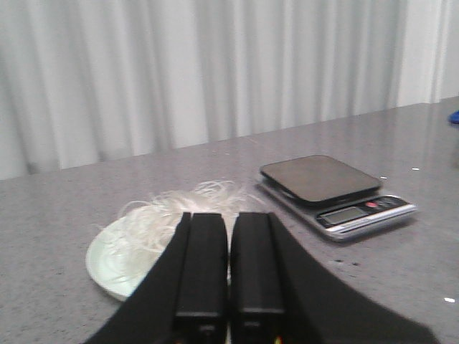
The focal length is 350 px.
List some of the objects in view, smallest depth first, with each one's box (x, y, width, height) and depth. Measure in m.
white plate: [85, 219, 56, 82], 0.385 m
digital kitchen scale: [259, 177, 158, 65], 0.435 m
white curtain: [0, 0, 459, 179], 0.686 m

